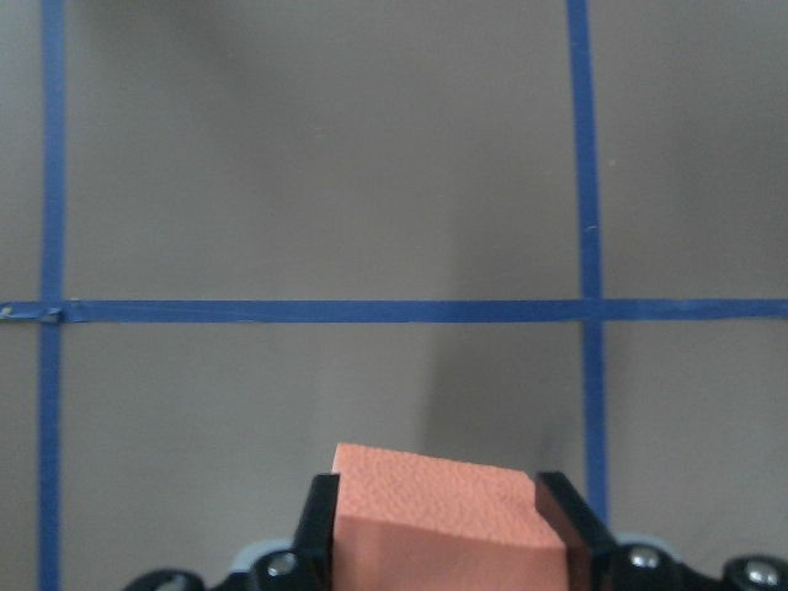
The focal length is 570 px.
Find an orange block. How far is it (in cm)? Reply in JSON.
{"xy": [422, 523], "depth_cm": 13.4}
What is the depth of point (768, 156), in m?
0.262
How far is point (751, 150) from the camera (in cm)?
26.2
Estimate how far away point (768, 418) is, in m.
0.257
